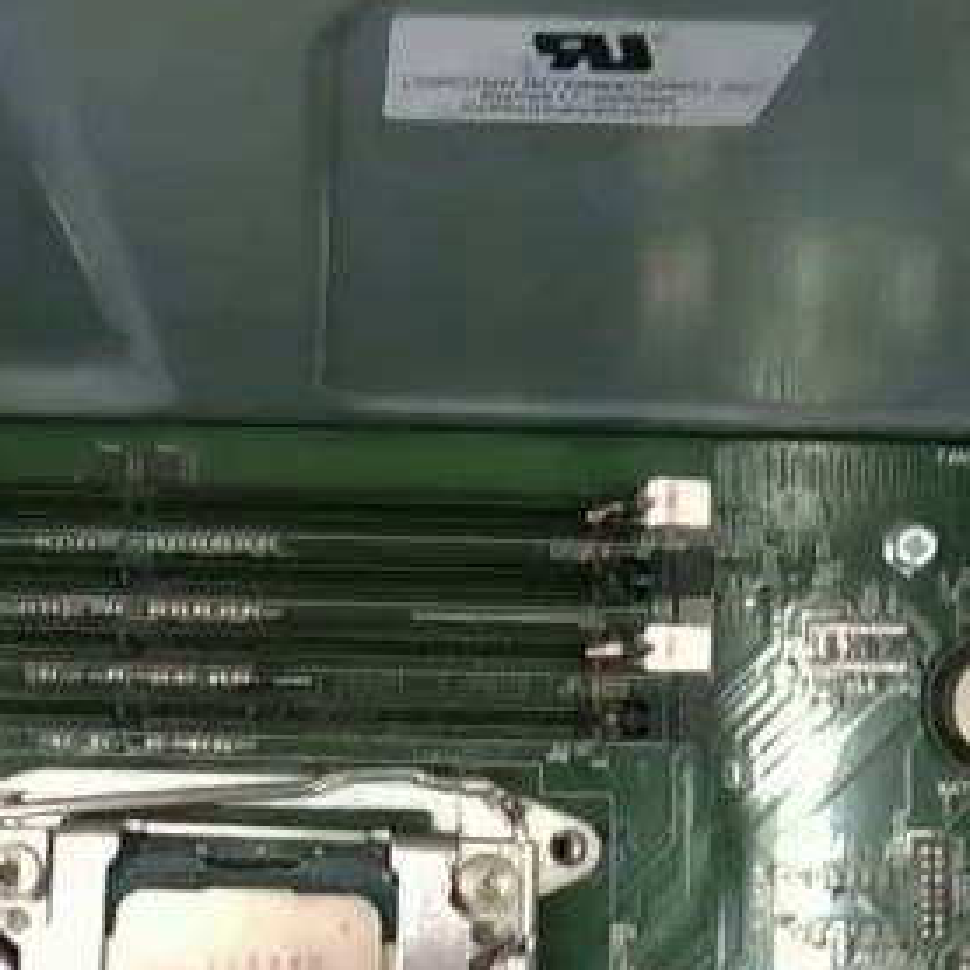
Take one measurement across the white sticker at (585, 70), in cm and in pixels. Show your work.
True span ≈ 2.9 cm
Edges: (387, 66), (786, 75)
Apparent span = √((786 - 387)² + (75 - 66)²) = 399 px
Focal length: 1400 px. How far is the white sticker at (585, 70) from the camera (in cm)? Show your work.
Depth = focal length × true span / apparent span = 1400 × 2.9 / 399 = 10.2 cm
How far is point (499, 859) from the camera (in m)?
0.201
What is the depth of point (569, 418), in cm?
20.8
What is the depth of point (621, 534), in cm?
20.2
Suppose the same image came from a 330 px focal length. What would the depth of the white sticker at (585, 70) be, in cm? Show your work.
Depth = focal length × true span / apparent span = 330 × 2.9 / 399 = 2.4 cm
